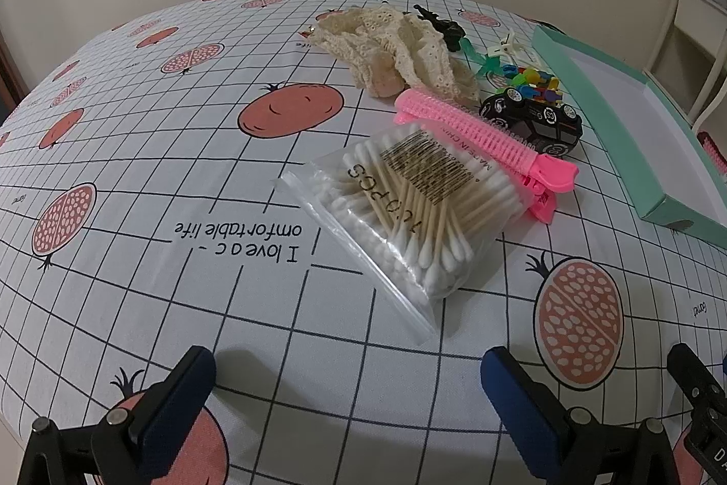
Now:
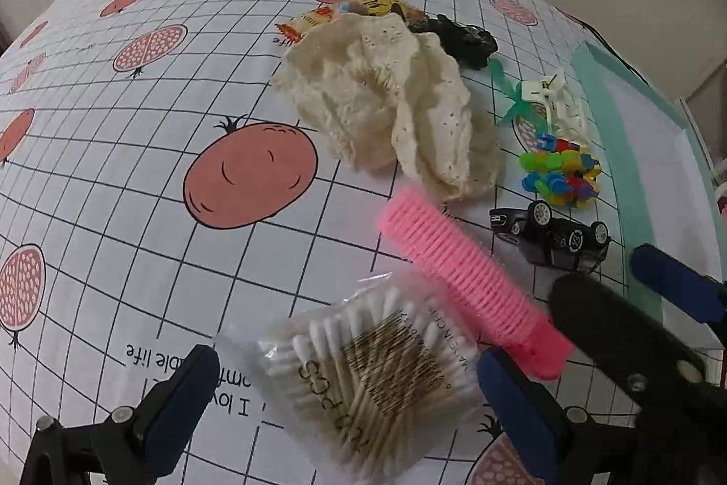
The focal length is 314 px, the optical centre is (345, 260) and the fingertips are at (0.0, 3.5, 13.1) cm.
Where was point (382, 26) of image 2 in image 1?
[378, 13]
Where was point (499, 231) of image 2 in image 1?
[489, 118]
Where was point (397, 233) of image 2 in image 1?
[411, 108]
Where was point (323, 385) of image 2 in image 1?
[370, 182]
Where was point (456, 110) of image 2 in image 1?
[435, 43]
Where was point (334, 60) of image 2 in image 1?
[348, 32]
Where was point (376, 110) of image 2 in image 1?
[382, 50]
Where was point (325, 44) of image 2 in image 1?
[341, 25]
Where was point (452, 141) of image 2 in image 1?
[437, 62]
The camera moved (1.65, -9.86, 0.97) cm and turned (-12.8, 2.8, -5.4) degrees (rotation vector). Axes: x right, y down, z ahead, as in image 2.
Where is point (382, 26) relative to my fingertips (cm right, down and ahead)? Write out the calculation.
Same point in image 1: (378, 13)
Lens distortion: too large to triangulate
Depth by eye: about 12.6 cm
Right of the camera: about 1.9 cm
Down from the camera: about -11.8 cm
Offset = (right, down, depth) - fingertips = (1.9, -11.8, 12.6) - (0.0, 3.5, 13.1) = (1.9, -15.3, -0.5) cm
Would closing now pinch that exact spot? no
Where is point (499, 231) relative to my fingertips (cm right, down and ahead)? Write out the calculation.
Same point in image 1: (489, 118)
Lens distortion: too large to triangulate
Depth by eye: about 13.5 cm
Right of the camera: about 7.3 cm
Down from the camera: about -1.4 cm
Offset = (right, down, depth) - fingertips = (7.3, -1.4, 13.5) - (0.0, 3.5, 13.1) = (7.3, -4.9, 0.4) cm
Would closing now pinch that exact spot? no
